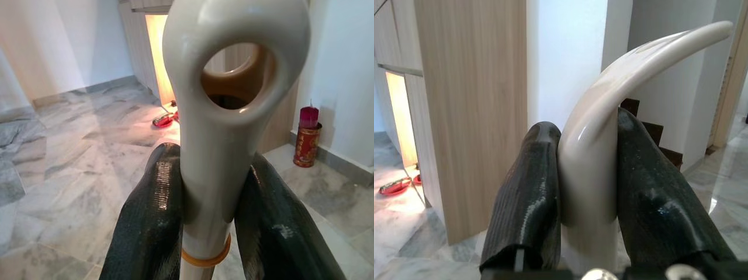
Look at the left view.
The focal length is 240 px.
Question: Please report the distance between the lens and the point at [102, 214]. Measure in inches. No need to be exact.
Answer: 44 inches.

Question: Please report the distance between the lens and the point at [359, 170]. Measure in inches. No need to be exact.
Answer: 42 inches.

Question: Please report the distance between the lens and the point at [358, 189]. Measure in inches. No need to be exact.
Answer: 42 inches.

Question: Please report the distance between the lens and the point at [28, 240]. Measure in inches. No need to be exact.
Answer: 40 inches.

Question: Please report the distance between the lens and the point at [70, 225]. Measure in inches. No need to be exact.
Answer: 42 inches.

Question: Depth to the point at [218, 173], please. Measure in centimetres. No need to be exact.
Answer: 7 centimetres.

